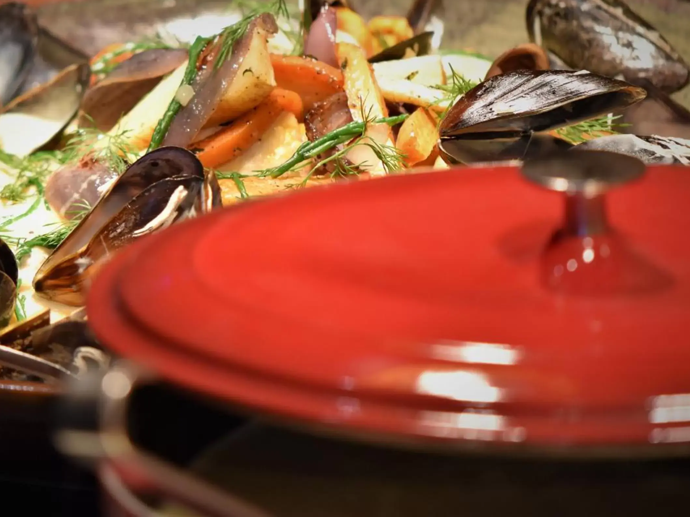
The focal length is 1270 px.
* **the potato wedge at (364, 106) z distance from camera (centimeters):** 41
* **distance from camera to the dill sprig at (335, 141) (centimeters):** 39
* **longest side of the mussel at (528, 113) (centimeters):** 6
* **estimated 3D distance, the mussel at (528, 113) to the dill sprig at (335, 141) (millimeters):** 62
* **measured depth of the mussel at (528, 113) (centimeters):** 36
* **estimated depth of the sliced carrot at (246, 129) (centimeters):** 40
